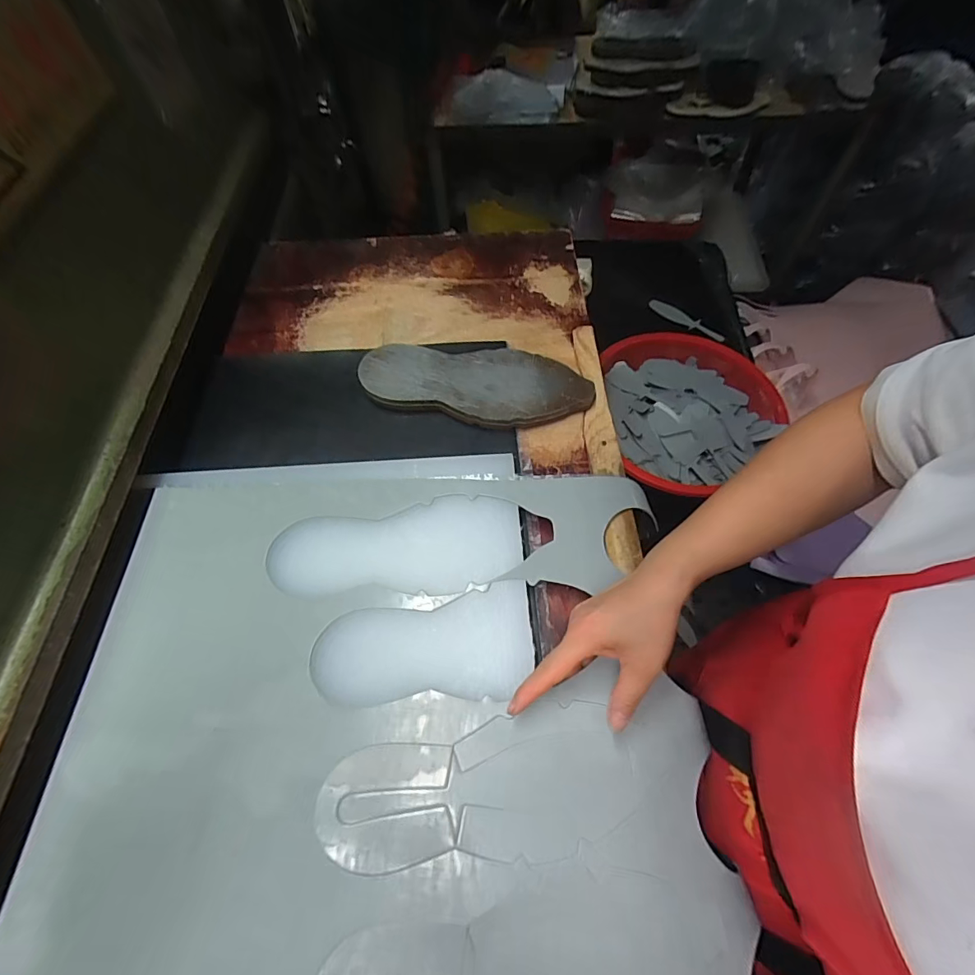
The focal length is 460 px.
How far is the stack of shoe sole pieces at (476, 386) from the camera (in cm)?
54.5
